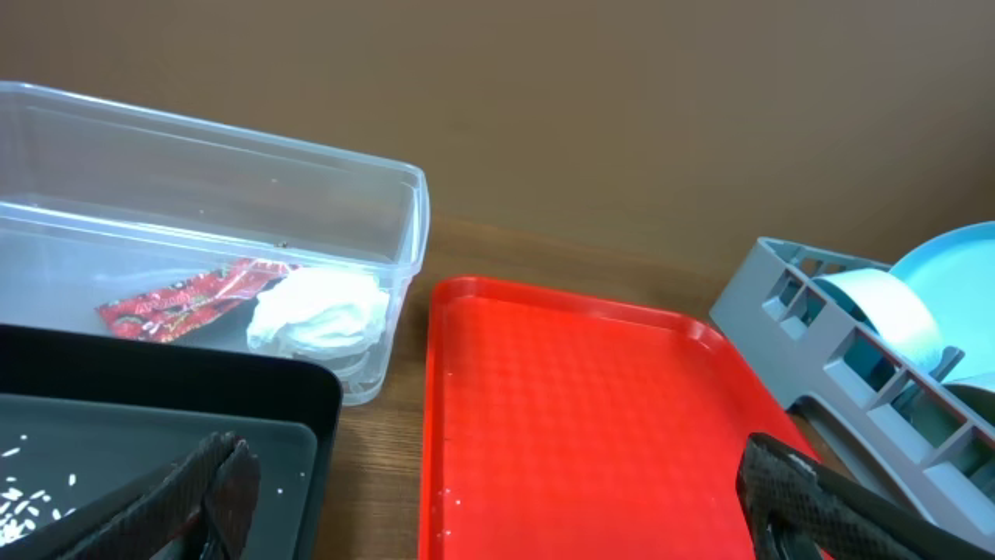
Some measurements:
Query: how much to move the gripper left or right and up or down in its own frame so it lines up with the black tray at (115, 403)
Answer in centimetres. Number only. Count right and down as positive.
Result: (-21.4, +11.2)
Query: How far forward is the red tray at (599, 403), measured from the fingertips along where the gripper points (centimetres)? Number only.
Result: 23.8
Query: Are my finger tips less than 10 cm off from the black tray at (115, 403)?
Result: No.
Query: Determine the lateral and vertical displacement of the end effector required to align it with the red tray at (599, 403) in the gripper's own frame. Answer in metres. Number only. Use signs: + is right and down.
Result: (+0.078, +0.184)
